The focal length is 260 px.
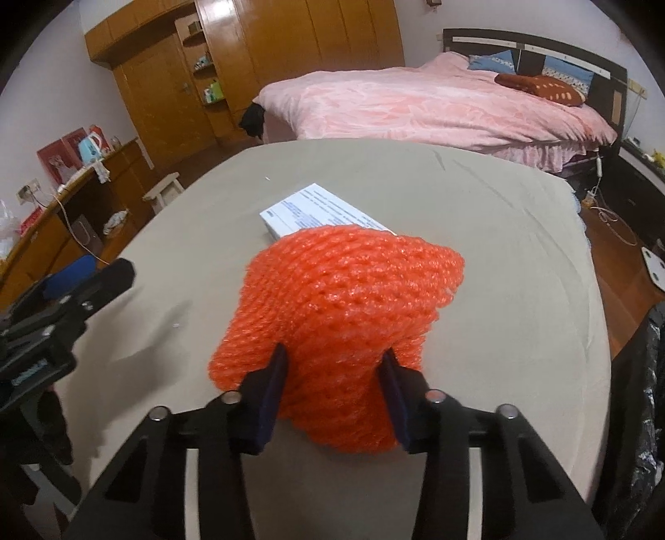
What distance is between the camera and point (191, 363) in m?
0.150

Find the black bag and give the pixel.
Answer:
(640,416)

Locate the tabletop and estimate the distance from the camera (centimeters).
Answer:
(520, 270), 14.7 centimeters

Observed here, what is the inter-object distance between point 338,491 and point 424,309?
0.094 m

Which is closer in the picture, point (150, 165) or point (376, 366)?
point (376, 366)

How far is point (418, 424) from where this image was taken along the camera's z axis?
0.212 ft

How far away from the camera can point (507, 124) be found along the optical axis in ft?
1.610

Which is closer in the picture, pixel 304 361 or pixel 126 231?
pixel 304 361

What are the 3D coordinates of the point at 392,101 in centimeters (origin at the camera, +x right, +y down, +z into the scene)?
(14.3, -43.6, 48.4)

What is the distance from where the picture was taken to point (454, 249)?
171 mm

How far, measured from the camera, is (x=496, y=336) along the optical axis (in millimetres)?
123

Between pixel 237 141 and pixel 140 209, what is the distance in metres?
1.711

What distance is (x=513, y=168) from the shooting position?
0.240 metres

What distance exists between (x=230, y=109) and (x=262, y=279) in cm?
309.2

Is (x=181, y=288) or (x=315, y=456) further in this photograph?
(x=181, y=288)

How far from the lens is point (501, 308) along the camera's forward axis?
0.133m

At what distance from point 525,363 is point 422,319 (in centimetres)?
7.6

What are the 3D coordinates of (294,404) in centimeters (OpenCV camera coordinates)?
(-1.7, 5.3, 10.2)

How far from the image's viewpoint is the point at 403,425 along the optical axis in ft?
0.215
